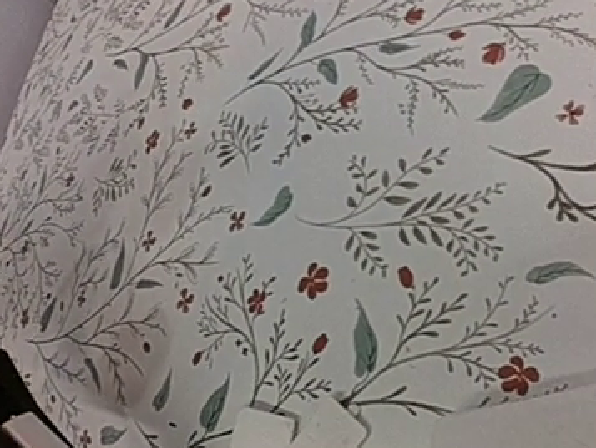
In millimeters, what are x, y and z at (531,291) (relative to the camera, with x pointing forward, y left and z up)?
(189, -83, -24)

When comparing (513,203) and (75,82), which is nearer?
(513,203)

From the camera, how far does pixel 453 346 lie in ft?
0.665

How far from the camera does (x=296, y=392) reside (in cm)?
24.4

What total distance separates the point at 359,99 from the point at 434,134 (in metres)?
0.051

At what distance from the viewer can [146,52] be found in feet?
1.504

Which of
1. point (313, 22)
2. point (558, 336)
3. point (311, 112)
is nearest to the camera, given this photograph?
point (558, 336)

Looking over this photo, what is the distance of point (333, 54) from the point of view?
300 millimetres

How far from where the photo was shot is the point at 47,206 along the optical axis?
496 millimetres

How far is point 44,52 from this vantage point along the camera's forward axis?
0.684 m

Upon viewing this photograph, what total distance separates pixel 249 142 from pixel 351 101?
0.229 feet

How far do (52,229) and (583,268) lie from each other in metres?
0.431

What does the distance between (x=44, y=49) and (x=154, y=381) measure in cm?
56.2

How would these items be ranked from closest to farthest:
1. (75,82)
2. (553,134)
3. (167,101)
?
1. (553,134)
2. (167,101)
3. (75,82)

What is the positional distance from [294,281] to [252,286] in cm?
2.8

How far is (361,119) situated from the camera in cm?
26.9

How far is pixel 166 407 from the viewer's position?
0.987ft

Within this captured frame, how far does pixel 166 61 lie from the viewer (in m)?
0.426

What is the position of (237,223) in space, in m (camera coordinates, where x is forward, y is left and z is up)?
(0.306, 0.032, 0.001)

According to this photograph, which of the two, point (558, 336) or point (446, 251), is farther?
point (446, 251)

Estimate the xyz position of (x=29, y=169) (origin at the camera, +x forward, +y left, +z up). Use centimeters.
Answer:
(56.8, 29.0, 6.0)

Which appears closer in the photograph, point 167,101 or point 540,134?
point 540,134

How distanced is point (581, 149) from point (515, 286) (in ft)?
0.189
